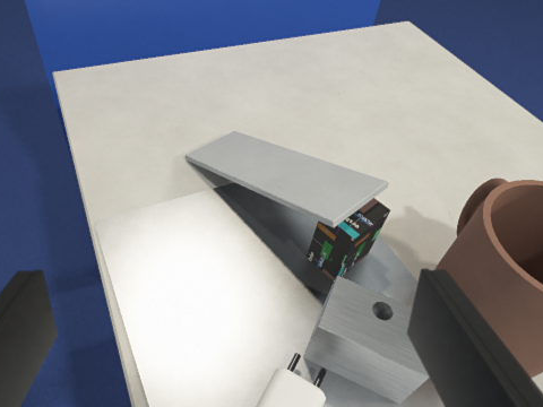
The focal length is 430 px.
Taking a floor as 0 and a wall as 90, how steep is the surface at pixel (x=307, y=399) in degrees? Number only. 1
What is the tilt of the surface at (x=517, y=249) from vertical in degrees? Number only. 1
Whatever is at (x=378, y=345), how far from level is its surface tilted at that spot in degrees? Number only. 1
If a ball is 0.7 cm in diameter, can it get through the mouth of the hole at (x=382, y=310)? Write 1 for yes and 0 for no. 1
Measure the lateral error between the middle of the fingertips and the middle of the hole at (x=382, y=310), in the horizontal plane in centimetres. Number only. 13.2
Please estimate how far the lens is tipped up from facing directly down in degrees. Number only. 42
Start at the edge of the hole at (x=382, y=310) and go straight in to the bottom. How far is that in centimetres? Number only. 1.4
